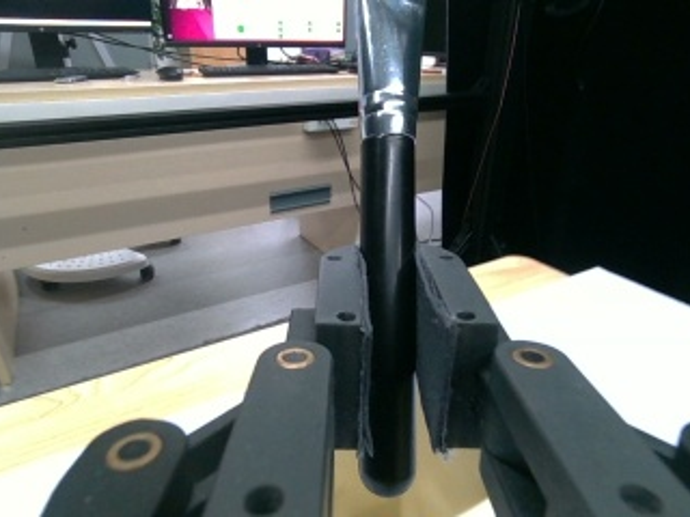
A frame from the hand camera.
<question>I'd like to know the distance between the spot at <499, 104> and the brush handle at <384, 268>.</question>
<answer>Around 1.24 metres</answer>
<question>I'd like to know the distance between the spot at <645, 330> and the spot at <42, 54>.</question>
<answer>Around 1.69 metres</answer>
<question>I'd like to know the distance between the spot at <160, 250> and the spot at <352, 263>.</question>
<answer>Around 2.06 metres</answer>
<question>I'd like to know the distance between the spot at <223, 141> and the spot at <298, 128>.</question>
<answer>Around 0.22 metres</answer>
